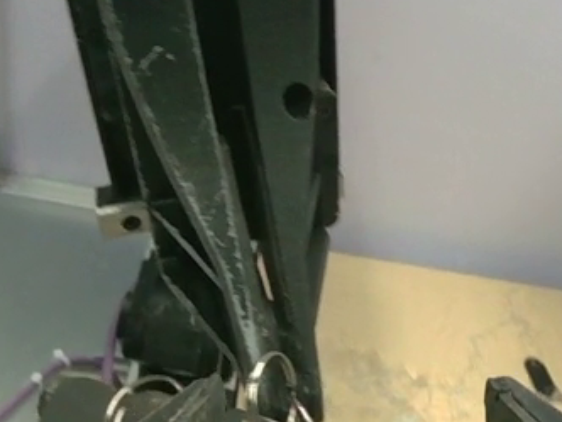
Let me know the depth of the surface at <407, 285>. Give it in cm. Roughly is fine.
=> Approx. 80 cm.
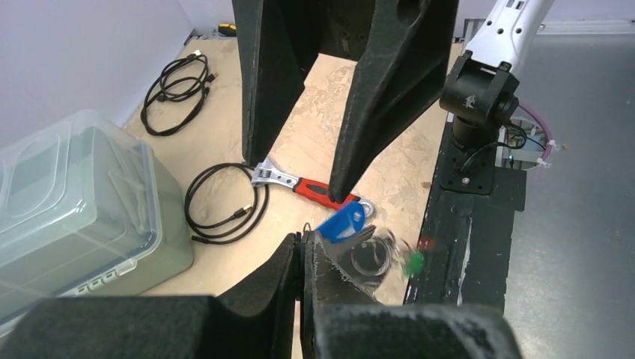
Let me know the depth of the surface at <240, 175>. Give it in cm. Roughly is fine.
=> Approx. 59 cm.
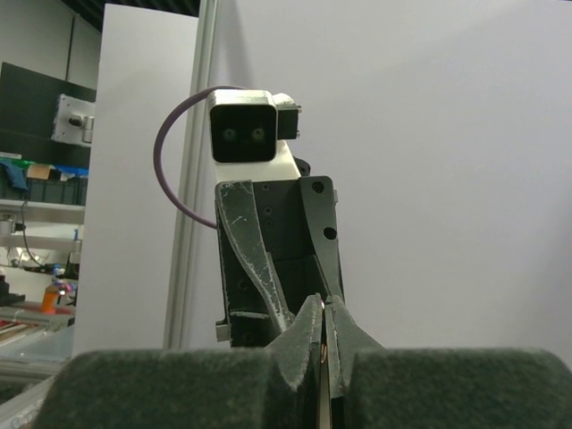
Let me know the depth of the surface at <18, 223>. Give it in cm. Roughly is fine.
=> Approx. 113 cm.
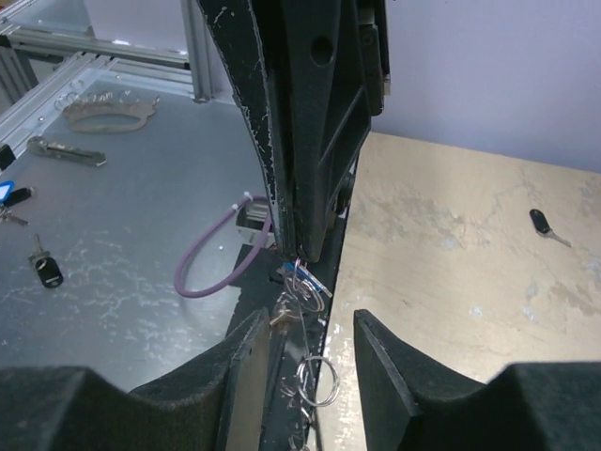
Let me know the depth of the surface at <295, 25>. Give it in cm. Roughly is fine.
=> Approx. 14 cm.
